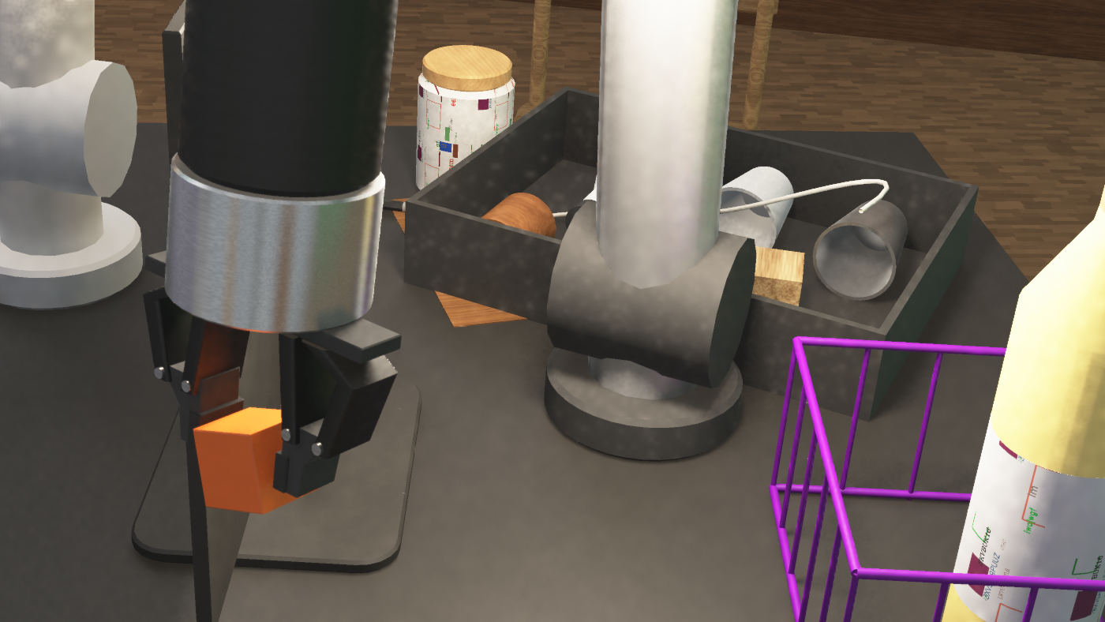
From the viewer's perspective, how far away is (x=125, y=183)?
1460 millimetres

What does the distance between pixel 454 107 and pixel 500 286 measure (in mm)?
203

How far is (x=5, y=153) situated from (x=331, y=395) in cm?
70.8

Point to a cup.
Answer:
(861,251)

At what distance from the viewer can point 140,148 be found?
5.011 ft

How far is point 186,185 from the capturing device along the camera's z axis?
0.551 meters

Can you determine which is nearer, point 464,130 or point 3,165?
point 3,165

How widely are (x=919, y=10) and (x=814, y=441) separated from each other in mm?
3859

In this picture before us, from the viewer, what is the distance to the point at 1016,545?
905mm

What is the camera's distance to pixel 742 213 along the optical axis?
4.727 ft

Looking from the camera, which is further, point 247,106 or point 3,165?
point 3,165

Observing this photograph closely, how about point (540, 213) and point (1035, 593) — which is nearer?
point (1035, 593)

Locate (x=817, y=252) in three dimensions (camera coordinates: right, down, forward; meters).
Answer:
(0.222, -0.049, 1.347)

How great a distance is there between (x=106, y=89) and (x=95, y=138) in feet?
0.132

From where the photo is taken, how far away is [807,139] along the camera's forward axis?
5.419ft

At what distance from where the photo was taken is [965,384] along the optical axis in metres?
1.247

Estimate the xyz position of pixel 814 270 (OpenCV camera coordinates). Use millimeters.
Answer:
(227, -35, 1392)

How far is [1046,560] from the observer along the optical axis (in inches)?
35.47
